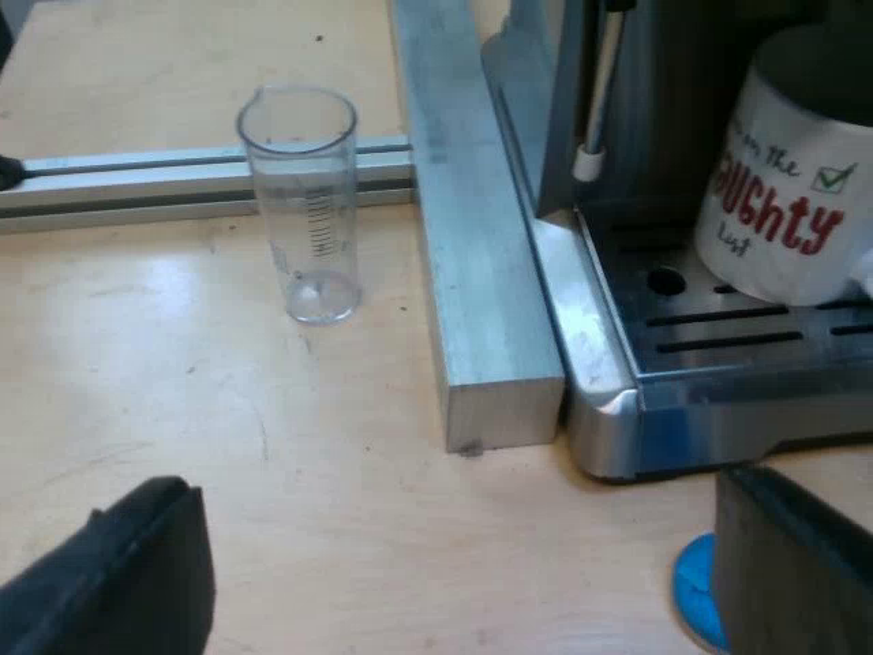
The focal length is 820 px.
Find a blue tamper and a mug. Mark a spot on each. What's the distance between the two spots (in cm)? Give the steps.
Blue tamper: pixel (696, 594), depth ~ 32.7 cm
Mug: pixel (798, 191), depth ~ 32.6 cm
Gap in the image plane ~ 16.3 cm
Depth gap = 32.7 - 32.6 = 0.1 cm
Distance = sqrt(gap in the image plane**2 + depth gap**2) = sqrt(16.3**2 + 0.1**2) = 16.3 cm
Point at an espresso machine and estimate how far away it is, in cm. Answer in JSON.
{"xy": [655, 82], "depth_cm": 36.2}
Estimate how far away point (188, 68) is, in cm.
59.6
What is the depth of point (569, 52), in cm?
35.3
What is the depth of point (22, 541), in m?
0.352
